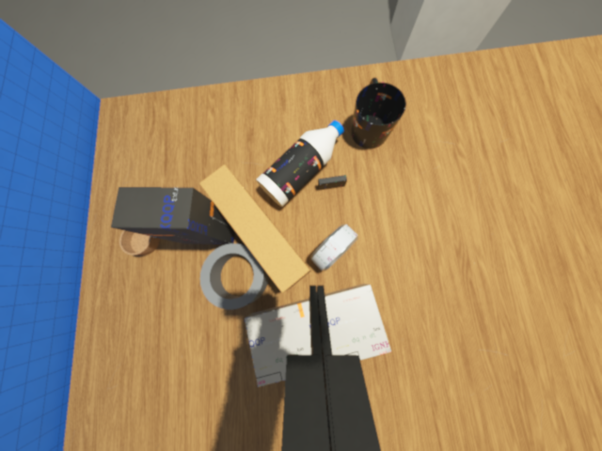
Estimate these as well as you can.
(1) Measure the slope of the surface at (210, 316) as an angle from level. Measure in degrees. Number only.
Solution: 0
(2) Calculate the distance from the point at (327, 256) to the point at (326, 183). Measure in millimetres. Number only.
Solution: 146
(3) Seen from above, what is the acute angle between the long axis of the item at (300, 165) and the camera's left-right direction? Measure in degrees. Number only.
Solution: 45
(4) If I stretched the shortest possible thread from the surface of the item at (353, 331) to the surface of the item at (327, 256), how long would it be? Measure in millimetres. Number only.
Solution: 39
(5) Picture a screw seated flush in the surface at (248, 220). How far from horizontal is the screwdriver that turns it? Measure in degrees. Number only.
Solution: 90
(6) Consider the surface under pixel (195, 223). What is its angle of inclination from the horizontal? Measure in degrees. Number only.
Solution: 90
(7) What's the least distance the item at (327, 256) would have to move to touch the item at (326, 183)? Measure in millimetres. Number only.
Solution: 85
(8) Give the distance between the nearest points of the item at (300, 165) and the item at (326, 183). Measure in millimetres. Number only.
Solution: 11
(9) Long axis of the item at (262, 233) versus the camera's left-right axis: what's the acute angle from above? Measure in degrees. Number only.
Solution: 51
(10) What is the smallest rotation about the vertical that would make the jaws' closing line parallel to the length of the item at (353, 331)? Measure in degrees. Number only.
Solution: 15
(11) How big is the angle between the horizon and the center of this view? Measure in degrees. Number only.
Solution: 78
